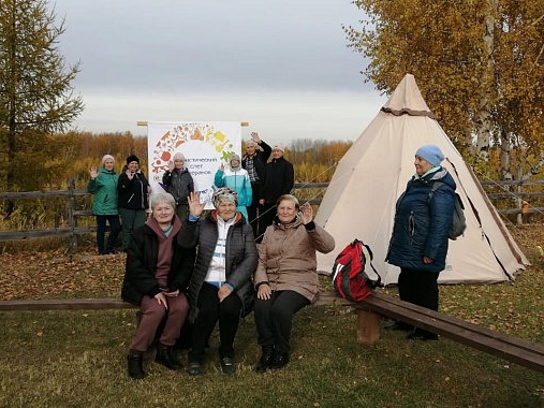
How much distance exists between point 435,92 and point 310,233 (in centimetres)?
1118

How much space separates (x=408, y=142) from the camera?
718 centimetres

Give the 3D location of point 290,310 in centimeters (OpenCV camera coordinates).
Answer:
(14, 81, 419)

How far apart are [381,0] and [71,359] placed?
13576 millimetres

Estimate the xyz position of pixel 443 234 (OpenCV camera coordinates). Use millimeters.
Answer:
(1400, 249, 4485)

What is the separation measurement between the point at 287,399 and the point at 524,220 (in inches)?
474

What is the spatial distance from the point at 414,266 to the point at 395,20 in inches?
475

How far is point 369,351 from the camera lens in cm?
445

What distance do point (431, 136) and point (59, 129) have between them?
28.8 feet

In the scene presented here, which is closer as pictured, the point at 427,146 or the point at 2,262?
the point at 427,146

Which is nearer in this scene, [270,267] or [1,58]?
[270,267]

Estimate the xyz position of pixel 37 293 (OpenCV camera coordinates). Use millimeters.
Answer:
(-2900, 1106, 6819)

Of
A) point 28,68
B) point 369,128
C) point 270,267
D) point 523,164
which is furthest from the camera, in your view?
point 523,164

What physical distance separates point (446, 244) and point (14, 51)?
428 inches

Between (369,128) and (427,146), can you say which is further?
(369,128)

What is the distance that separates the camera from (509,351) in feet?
10.7

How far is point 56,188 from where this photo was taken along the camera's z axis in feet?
43.2

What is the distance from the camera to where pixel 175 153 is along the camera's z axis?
908cm

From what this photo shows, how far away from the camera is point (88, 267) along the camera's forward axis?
8.29 meters

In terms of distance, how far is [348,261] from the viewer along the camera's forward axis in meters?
4.36

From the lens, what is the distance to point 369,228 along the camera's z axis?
6.99 meters

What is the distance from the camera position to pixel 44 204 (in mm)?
12502

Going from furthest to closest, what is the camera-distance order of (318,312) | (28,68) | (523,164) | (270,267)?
(523,164), (28,68), (318,312), (270,267)
